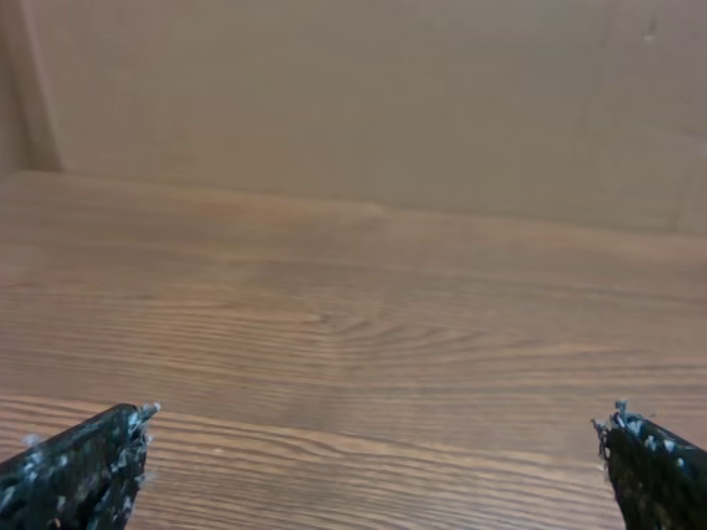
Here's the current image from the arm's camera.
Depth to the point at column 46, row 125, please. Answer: about 65.8 cm
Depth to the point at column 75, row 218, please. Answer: about 55.9 cm
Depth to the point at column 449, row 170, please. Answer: about 59.5 cm
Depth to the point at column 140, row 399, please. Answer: about 32.7 cm
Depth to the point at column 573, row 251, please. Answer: about 52.5 cm
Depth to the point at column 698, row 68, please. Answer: about 49.6 cm
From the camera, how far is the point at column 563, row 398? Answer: about 33.2 cm
